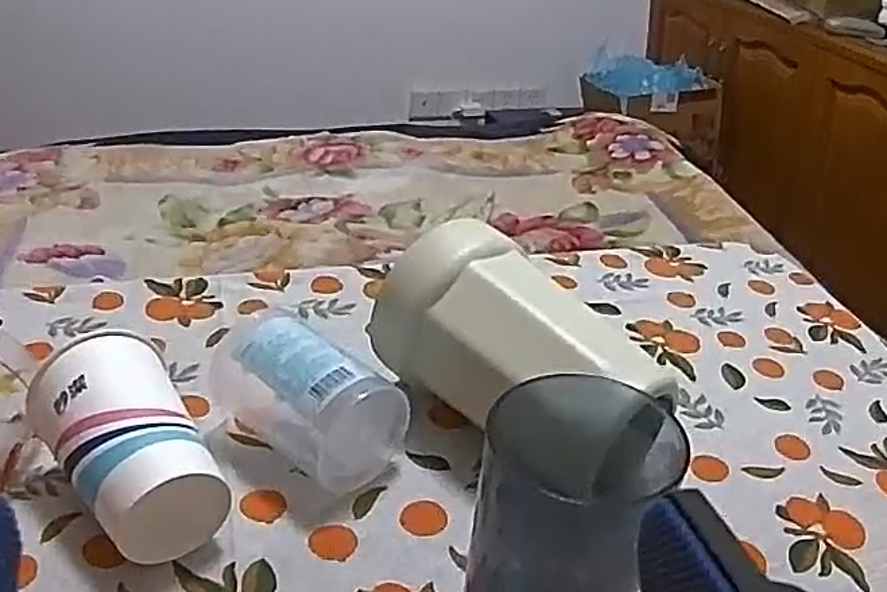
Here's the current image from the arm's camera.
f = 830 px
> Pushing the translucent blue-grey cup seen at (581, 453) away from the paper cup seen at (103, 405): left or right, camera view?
right
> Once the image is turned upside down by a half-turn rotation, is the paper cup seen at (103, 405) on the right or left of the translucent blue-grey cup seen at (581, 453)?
right
